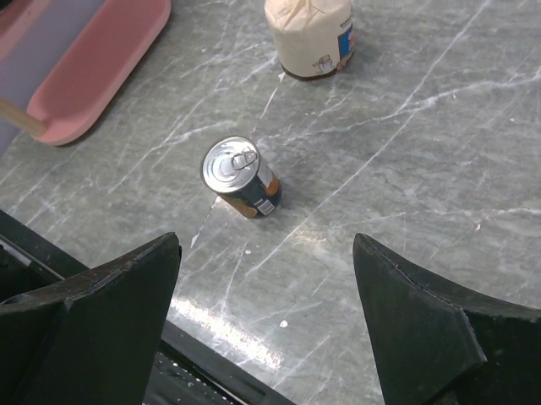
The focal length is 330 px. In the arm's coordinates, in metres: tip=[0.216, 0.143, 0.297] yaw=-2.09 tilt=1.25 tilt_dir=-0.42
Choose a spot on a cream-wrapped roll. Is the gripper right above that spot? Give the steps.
Cream-wrapped roll: at (313, 29)
Going straight down, the gripper lands at: (341, 295)
Gap right in the picture ≈ -0.004 m
Gap up in the picture ≈ 0.327 m
Picture right, in the arm's axes = (cos(yaw), sin(yaw)) = (cos(-2.09), sin(-2.09)) = (-0.496, -0.868)
Picture up, in the arm's axes = (-sin(yaw), cos(yaw)) = (0.868, -0.496)
Move = gap right · picture right + gap up · picture up = -0.004 · (-0.496, -0.868) + 0.327 · (0.868, -0.496) = (0.286, -0.159) m
Goal = tip + move = (0.216, 0.143) + (0.286, -0.159) = (0.502, -0.016) m
Length of the move = √(0.286² + (-0.159)²) = 0.327 m
Lined up (within 0.02 m)? 0.327 ≥ 0.02, so no
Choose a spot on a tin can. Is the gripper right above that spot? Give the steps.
Tin can: at (235, 170)
Going straight down, the gripper lands at: (341, 295)
Gap right in the picture ≈ -0.101 m
Gap up in the picture ≈ 0.133 m
Picture right, in the arm's axes = (cos(yaw), sin(yaw)) = (cos(-2.09), sin(-2.09)) = (-0.496, -0.868)
Picture up, in the arm's axes = (-sin(yaw), cos(yaw)) = (0.868, -0.496)
Move = gap right · picture right + gap up · picture up = -0.101 · (-0.496, -0.868) + 0.133 · (0.868, -0.496) = (0.166, 0.022) m
Goal = tip + move = (0.216, 0.143) + (0.166, 0.022) = (0.382, 0.165) m
Length of the move = √(0.166² + 0.022²) = 0.167 m
Lined up (within 0.02 m)? 0.167 ≥ 0.02, so no
